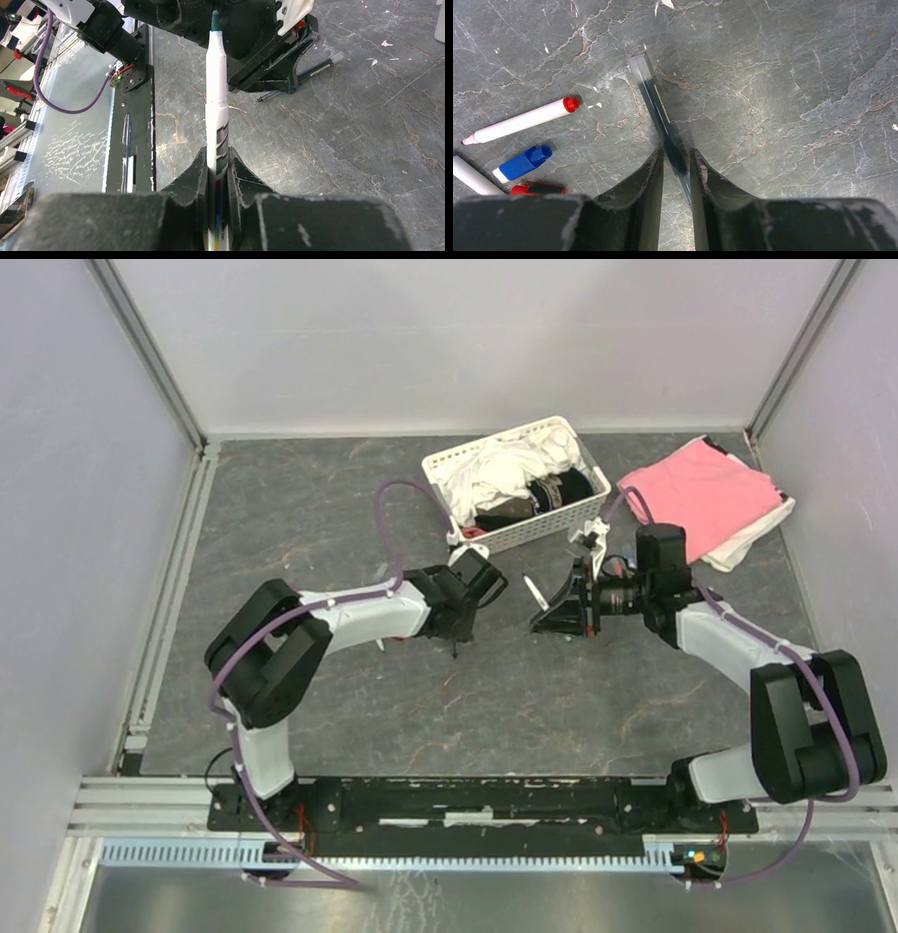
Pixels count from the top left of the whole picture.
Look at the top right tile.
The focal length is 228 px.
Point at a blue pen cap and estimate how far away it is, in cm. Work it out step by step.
Position in the image: (524, 161)
Edge pixels: (497, 177), (550, 148)
Apparent span = sqrt((550 - 497)^2 + (177 - 148)^2) = 60 px
Real span ≈ 4.1 cm
Depth = focal length * real span / apparent span = 228 * 4.1 / 60 = 15.6 cm
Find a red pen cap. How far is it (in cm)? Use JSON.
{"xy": [537, 188], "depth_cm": 15.7}
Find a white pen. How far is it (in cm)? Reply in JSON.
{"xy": [521, 121], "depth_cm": 13.9}
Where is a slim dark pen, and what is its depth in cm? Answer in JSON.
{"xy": [660, 112], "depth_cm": 14.0}
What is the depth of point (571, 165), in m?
0.16
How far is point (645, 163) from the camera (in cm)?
11.5
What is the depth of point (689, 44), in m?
0.13
